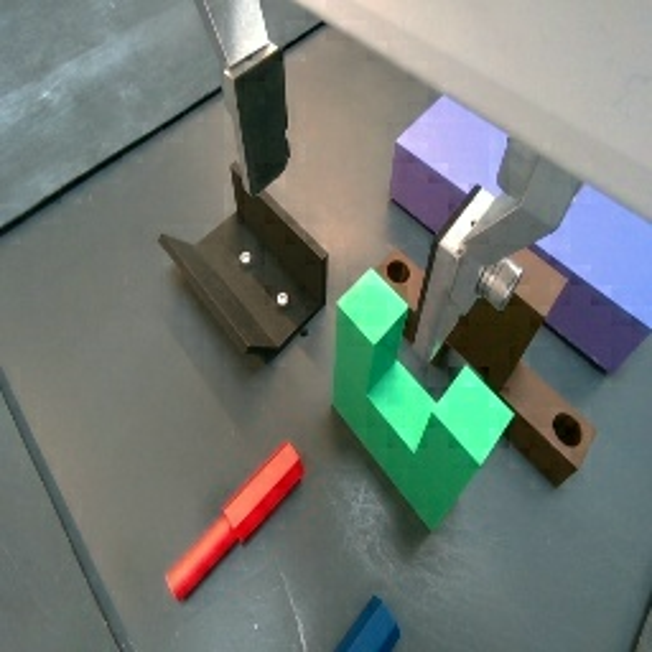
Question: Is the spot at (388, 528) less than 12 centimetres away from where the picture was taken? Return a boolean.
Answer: False

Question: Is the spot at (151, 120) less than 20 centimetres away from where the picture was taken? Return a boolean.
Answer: False

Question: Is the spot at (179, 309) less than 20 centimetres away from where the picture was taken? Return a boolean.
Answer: False

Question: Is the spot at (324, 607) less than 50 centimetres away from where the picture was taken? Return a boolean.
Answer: True

